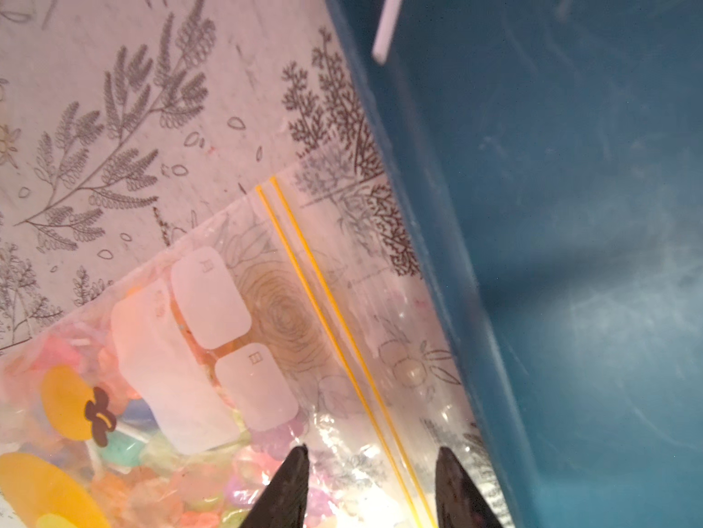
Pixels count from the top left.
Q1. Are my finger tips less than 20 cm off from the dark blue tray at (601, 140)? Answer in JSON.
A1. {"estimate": true}

